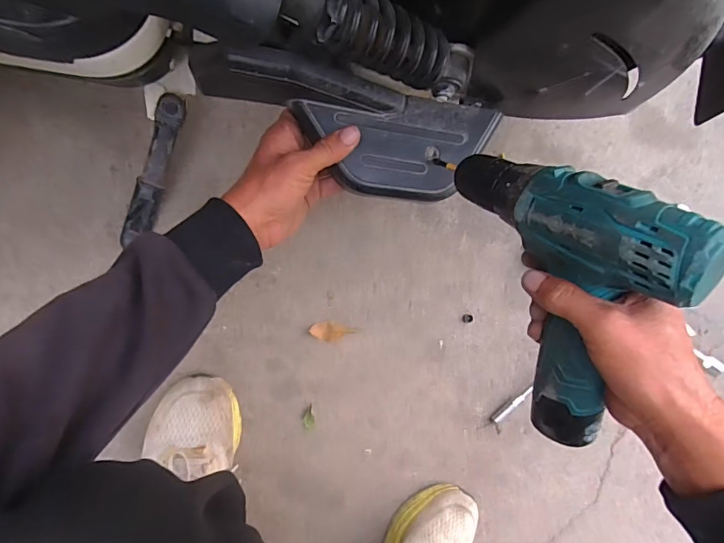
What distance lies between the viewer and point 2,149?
49.8cm

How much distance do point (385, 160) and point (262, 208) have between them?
120mm

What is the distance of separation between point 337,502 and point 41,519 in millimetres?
461

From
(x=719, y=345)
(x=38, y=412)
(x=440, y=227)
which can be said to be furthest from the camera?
(x=719, y=345)

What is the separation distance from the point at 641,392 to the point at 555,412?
8.5cm

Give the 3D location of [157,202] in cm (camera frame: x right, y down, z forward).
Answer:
(-24.1, -8.1, 51.2)

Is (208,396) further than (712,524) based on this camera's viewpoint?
Yes

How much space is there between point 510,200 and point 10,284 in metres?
0.55

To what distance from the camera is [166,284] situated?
30.9 centimetres

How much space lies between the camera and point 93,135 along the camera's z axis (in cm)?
51.9

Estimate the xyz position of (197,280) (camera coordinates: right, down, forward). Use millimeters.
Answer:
(-124, 7, 329)

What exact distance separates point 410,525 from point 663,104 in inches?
27.23

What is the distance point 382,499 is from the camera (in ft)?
1.95

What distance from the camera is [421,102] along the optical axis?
0.39m

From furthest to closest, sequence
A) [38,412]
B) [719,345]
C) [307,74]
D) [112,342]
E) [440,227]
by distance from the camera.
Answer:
[719,345] → [440,227] → [307,74] → [112,342] → [38,412]

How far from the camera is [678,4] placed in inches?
11.17

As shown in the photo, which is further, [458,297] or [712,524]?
[458,297]

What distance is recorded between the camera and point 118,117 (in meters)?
0.52

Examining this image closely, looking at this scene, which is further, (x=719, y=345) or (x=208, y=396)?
(x=719, y=345)

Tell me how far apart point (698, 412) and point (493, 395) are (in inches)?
15.35

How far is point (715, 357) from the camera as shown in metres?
0.67

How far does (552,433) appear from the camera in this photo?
0.33 metres

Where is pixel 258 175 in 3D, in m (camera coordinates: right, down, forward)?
(-0.086, -0.079, 0.359)
